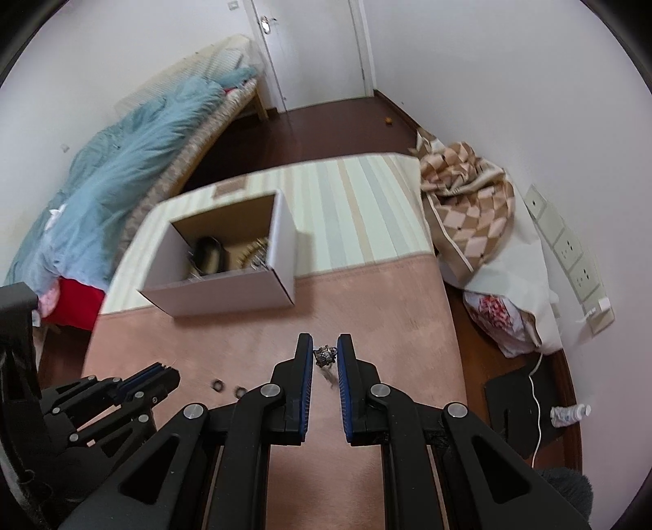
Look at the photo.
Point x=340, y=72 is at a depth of 172.4 cm.
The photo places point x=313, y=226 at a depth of 33.8 cm.
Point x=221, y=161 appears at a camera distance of 159.6 cm.
